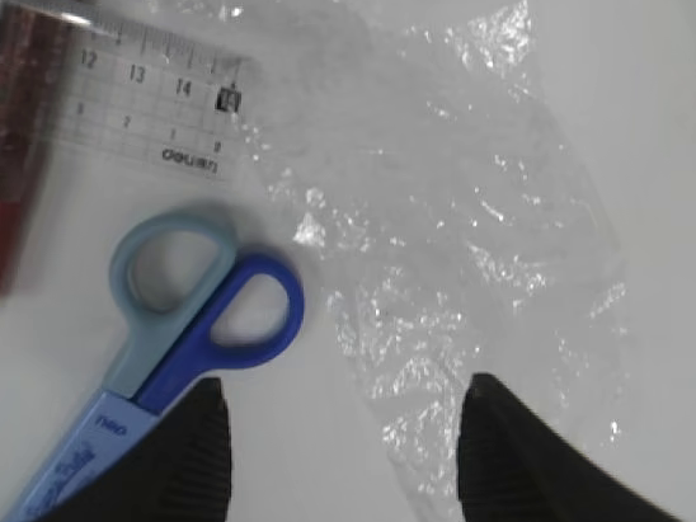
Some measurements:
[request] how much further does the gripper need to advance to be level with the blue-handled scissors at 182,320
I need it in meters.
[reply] 0.047
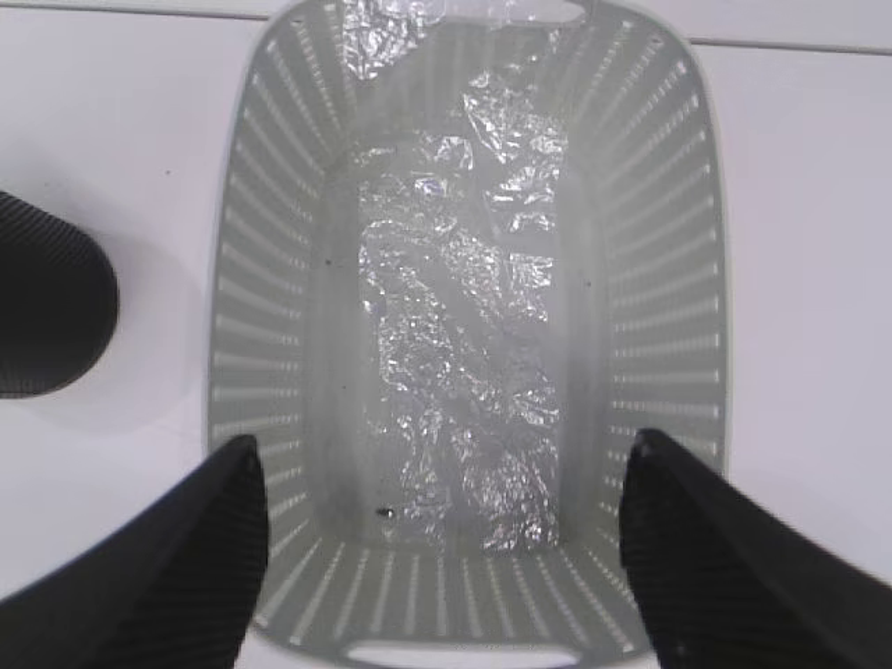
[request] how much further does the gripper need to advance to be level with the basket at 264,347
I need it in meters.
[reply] 0.126
